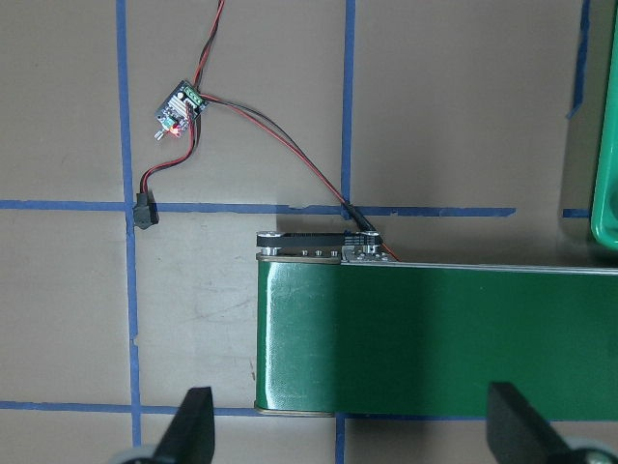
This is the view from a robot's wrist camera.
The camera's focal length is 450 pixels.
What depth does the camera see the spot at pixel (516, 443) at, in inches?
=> 4.9 inches
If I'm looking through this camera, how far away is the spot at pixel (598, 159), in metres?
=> 0.481 metres
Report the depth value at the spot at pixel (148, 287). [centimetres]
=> 50.7 centimetres
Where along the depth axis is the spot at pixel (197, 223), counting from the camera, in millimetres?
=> 497 millimetres
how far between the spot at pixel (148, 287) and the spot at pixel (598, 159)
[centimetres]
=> 51.4 centimetres
